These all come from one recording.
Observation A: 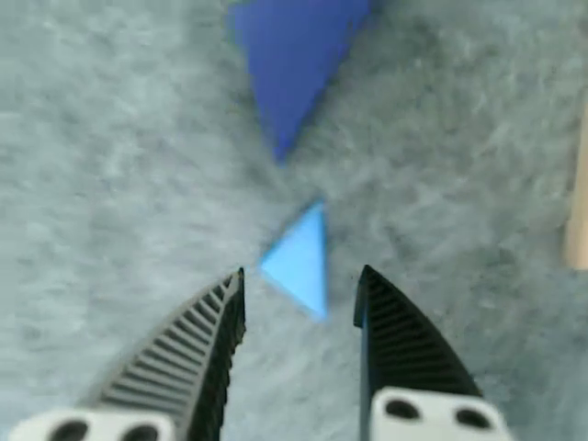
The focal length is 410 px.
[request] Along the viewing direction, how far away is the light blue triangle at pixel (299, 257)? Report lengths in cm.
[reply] 14.9
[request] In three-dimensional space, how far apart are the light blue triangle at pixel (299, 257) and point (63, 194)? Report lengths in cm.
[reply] 8.8
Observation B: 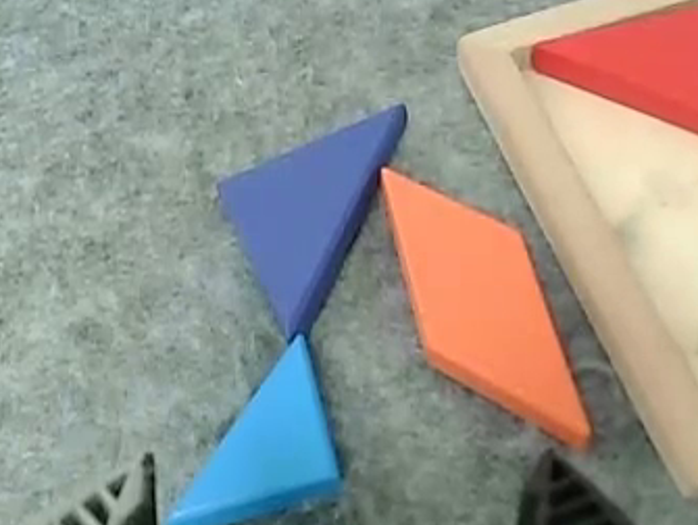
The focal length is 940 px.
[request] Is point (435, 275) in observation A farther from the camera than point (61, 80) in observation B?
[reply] Nope.
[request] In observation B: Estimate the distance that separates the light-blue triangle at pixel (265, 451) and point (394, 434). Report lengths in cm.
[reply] 2.7
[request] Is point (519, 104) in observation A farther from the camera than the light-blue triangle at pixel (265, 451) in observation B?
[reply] Nope.
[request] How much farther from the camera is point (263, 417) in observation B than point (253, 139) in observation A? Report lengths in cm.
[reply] 3.8
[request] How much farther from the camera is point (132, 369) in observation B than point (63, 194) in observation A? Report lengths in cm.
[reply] 4.9
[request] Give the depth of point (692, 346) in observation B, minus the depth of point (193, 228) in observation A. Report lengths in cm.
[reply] 3.6
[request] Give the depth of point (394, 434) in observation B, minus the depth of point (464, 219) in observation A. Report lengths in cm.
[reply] 3.4
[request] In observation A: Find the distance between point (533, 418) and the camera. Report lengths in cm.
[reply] 18.3
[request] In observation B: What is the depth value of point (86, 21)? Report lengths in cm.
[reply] 26.3
